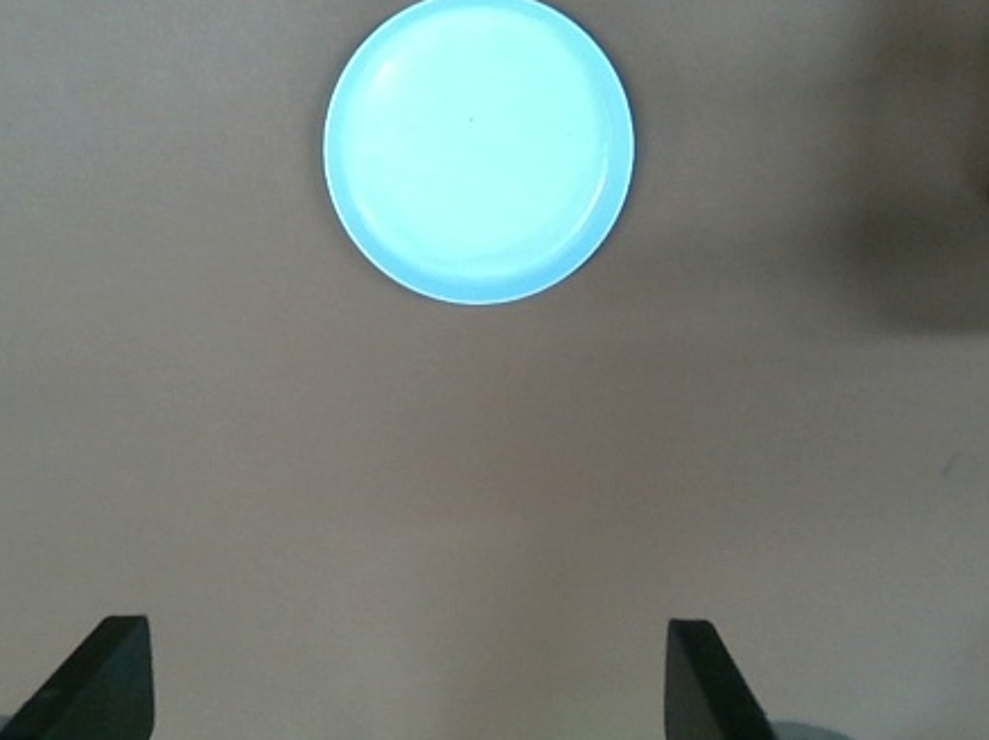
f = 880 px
fingertip distance (the light blue plate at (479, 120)) (cm)	41.5
